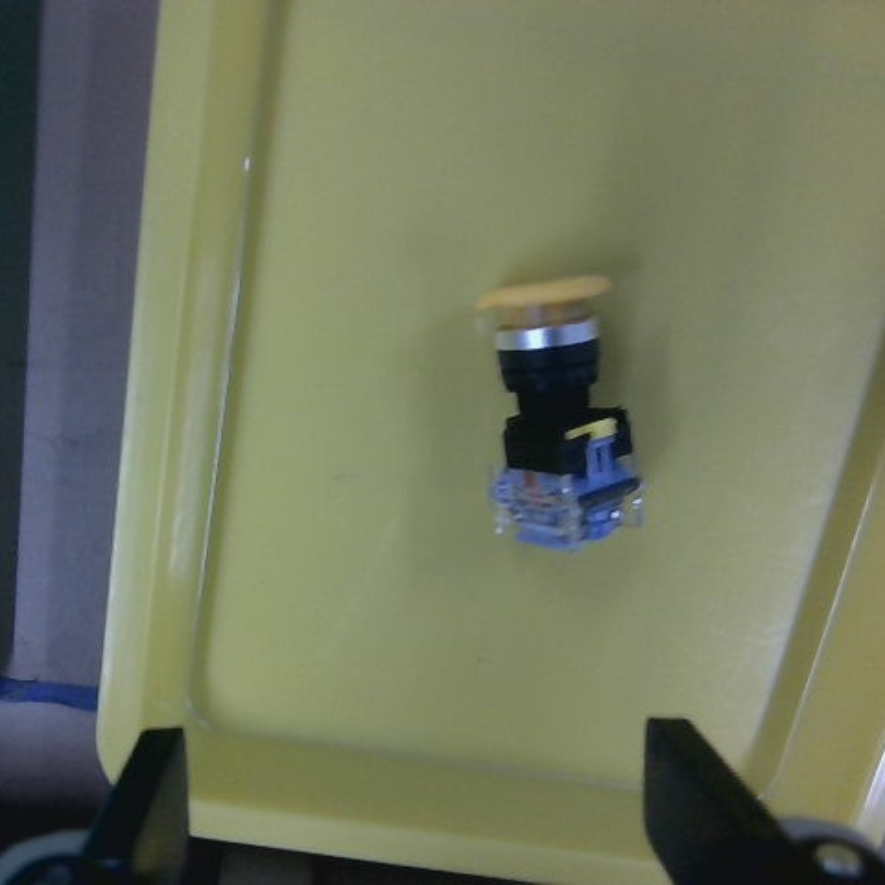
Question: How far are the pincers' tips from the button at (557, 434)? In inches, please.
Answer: 4.6 inches

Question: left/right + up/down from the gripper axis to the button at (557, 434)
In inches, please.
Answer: right by 1.9 inches, up by 2.0 inches

